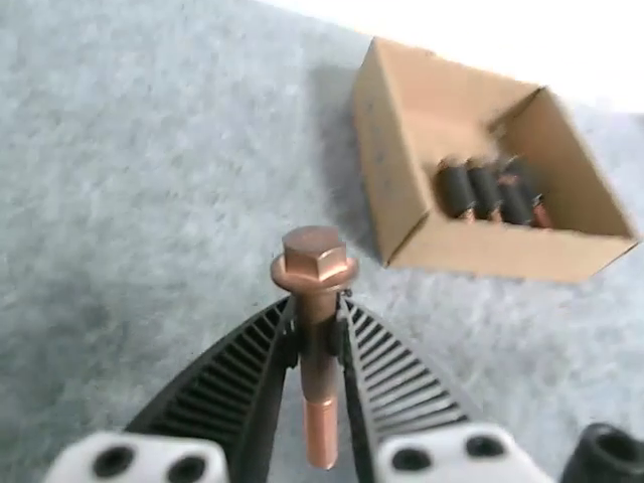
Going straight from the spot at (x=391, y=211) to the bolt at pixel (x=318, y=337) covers 15.2 cm.
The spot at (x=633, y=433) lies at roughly 24.8 cm from the camera.
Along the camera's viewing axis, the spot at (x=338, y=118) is 33.3 cm out.
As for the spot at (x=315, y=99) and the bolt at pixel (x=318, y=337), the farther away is the spot at (x=315, y=99).
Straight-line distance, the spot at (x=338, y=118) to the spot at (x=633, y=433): 26.6 cm.
